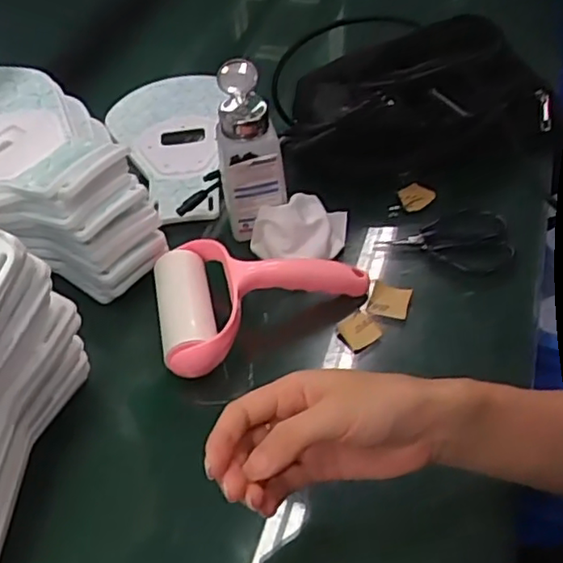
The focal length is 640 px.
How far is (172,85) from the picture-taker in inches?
30.15

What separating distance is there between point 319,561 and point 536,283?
291 mm

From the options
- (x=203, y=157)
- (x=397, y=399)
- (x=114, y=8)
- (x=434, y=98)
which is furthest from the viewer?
(x=114, y=8)

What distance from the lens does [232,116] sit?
20.12 inches

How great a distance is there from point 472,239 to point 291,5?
1.150m

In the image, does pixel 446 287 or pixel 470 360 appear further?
pixel 446 287

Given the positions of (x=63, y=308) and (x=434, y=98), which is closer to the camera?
(x=63, y=308)

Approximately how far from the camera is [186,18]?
58.42 inches

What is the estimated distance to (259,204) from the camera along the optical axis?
566mm

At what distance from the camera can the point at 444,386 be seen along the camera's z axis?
0.354 m

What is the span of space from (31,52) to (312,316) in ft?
3.501

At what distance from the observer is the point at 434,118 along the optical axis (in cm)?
60.5

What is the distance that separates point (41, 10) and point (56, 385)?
3.227 ft

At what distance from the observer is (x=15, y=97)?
0.602m

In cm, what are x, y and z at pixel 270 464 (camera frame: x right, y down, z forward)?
(-0.6, 9.2, 31.7)

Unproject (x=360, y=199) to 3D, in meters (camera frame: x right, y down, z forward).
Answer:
(0.078, -0.080, 0.624)

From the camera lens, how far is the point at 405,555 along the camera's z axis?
19.00 inches

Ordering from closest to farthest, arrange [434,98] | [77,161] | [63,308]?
[63,308] < [77,161] < [434,98]

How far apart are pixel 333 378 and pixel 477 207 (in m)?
0.308

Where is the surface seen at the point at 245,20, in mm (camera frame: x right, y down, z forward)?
(-90, -661, 1617)

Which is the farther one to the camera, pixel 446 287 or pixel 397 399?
pixel 446 287

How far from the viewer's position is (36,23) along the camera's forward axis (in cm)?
122.6

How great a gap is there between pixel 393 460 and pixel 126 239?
29.5cm
